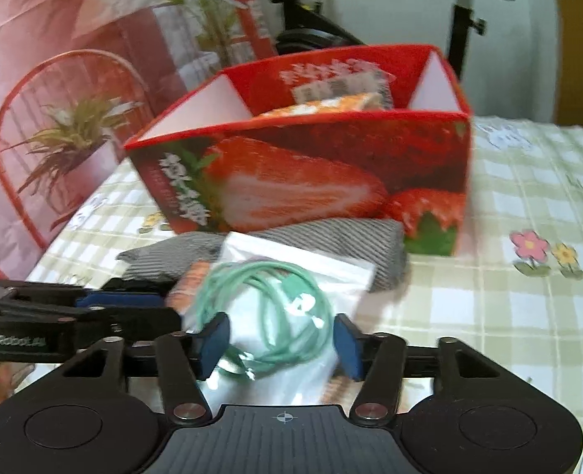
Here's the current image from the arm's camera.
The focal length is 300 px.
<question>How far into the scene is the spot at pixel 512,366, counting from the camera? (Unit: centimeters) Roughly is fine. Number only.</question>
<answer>16</answer>
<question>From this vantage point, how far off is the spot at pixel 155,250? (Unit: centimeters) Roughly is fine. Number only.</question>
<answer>29</answer>
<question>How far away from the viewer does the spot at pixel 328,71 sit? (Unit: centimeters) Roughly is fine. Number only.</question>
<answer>37</answer>
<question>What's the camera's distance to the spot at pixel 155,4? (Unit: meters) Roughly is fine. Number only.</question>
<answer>0.56</answer>
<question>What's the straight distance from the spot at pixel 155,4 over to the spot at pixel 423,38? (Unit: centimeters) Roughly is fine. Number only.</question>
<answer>95</answer>
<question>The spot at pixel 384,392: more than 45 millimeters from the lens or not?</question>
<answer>Yes.</answer>
